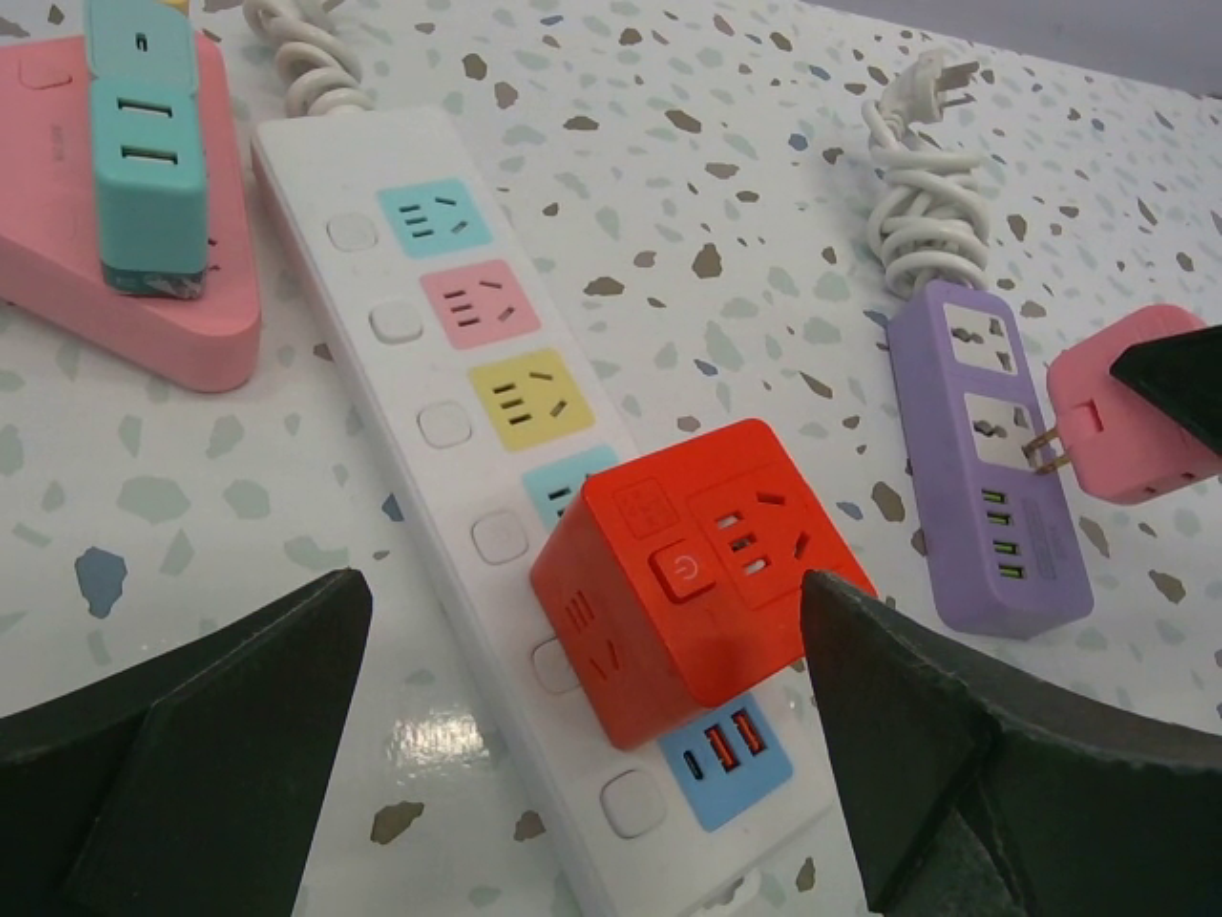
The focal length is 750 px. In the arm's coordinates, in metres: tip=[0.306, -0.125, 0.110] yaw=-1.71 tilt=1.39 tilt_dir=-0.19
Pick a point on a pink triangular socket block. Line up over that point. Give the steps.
Pink triangular socket block: pixel (77, 287)
Going straight down, the gripper lands at: (523, 679)
Gap right in the image ≈ -0.143 m
Gap up in the image ≈ 0.104 m
Image right, in the arm's axes = (cos(yaw), sin(yaw)) = (cos(-1.71), sin(-1.71)) = (-0.139, -0.990)
Image up, in the arm's axes = (-sin(yaw), cos(yaw)) = (0.990, -0.139)
Move = gap right × image right + gap up × image up = -0.143 × (-0.139, -0.990) + 0.104 × (0.990, -0.139) = (0.123, 0.127) m
New position = tip + move = (0.306, -0.125) + (0.123, 0.127) = (0.429, 0.002) m
Length of the move = √(0.123² + 0.127²) = 0.177 m
Already lined up (within 0.02 m)? 0.177 ≥ 0.02, so no
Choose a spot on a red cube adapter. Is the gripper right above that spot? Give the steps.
Red cube adapter: pixel (678, 574)
Going straight down, the gripper lands at: (523, 679)
Gap right in the image ≈ 0.024 m
Gap up in the image ≈ 0.009 m
Image right, in the arm's axes = (cos(yaw), sin(yaw)) = (cos(-1.71), sin(-1.71)) = (-0.139, -0.990)
Image up, in the arm's axes = (-sin(yaw), cos(yaw)) = (0.990, -0.139)
Move = gap right × image right + gap up × image up = 0.024 × (-0.139, -0.990) + 0.009 × (0.990, -0.139) = (0.006, -0.025) m
New position = tip + move = (0.306, -0.125) + (0.006, -0.025) = (0.312, -0.150) m
Length of the move = √(0.006² + (-0.025)²) = 0.026 m
Lined up (within 0.02 m)? 0.026 ≥ 0.02, so no
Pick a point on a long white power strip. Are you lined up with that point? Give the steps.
Long white power strip: pixel (306, 172)
Going straight down, the gripper lands at: (523, 679)
Gap right in the image ≈ -0.092 m
Gap up in the image ≈ 0.174 m
Image right, in the arm's axes = (cos(yaw), sin(yaw)) = (cos(-1.71), sin(-1.71)) = (-0.139, -0.990)
Image up, in the arm's axes = (-sin(yaw), cos(yaw)) = (0.990, -0.139)
Move = gap right × image right + gap up × image up = -0.092 × (-0.139, -0.990) + 0.174 × (0.990, -0.139) = (0.185, 0.067) m
New position = tip + move = (0.306, -0.125) + (0.185, 0.067) = (0.491, -0.058) m
Length of the move = √(0.185² + 0.067²) = 0.197 m
Lined up (within 0.02 m)? 0.197 ≥ 0.02, so no
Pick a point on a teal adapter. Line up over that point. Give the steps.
Teal adapter: pixel (149, 144)
Going straight down, the gripper lands at: (523, 679)
Gap right in the image ≈ -0.118 m
Gap up in the image ≈ 0.119 m
Image right, in the arm's axes = (cos(yaw), sin(yaw)) = (cos(-1.71), sin(-1.71)) = (-0.139, -0.990)
Image up, in the arm's axes = (-sin(yaw), cos(yaw)) = (0.990, -0.139)
Move = gap right × image right + gap up × image up = -0.118 × (-0.139, -0.990) + 0.119 × (0.990, -0.139) = (0.134, 0.100) m
New position = tip + move = (0.306, -0.125) + (0.134, 0.100) = (0.440, -0.025) m
Length of the move = √(0.134² + 0.100²) = 0.167 m
Already lined up (within 0.02 m)? 0.167 ≥ 0.02, so no
